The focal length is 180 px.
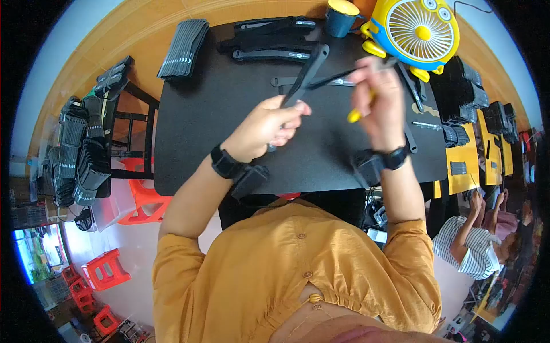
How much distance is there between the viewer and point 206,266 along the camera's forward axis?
0.219 metres

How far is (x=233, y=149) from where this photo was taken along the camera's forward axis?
0.812ft

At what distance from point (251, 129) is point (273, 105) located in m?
0.055

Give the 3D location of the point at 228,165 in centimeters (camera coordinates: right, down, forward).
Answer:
(-7.4, -1.6, 25.0)

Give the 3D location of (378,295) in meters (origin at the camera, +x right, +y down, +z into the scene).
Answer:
(0.135, 0.162, 0.168)

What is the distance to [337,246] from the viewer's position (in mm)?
246

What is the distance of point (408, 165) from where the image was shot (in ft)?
0.834

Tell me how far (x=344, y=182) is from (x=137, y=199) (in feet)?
2.943

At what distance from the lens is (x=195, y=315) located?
144mm

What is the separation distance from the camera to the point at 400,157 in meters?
0.230

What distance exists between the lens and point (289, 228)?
29.9 centimetres

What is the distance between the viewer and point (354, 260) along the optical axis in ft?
0.743

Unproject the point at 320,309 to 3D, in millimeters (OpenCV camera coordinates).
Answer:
(51, 164, 165)

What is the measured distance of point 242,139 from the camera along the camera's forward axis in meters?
0.245
